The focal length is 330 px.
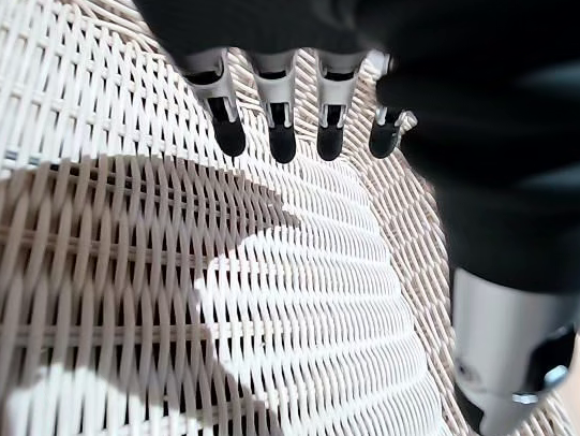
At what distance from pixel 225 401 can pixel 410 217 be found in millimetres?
205

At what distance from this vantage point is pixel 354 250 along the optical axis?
0.224 metres

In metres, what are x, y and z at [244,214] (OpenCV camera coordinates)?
(-0.023, -0.002, 0.167)

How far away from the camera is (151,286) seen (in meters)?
0.115

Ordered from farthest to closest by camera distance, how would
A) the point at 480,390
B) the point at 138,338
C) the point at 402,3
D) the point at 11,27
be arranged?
the point at 11,27 → the point at 138,338 → the point at 480,390 → the point at 402,3

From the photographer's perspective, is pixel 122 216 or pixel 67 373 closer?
pixel 67 373

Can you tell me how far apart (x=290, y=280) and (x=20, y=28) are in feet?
0.486

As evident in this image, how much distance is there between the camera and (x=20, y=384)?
0.079 metres

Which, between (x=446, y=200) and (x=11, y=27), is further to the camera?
(x=11, y=27)

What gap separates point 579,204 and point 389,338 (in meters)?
0.170

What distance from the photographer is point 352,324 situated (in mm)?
183

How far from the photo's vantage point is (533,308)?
0.060 m

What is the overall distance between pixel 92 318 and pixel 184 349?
3.0 cm

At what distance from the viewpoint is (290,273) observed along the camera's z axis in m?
0.169

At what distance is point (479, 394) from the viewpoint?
0.077 meters

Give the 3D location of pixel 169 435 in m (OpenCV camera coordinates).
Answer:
(-0.036, 0.065, 0.094)

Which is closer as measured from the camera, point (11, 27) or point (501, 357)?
point (501, 357)

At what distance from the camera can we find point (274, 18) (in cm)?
7.0

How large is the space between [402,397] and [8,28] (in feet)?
0.796

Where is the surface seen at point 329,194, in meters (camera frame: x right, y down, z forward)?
(0.029, -0.016, 0.243)

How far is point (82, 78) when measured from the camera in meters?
0.140

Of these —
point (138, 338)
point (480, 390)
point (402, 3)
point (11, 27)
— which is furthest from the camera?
point (11, 27)
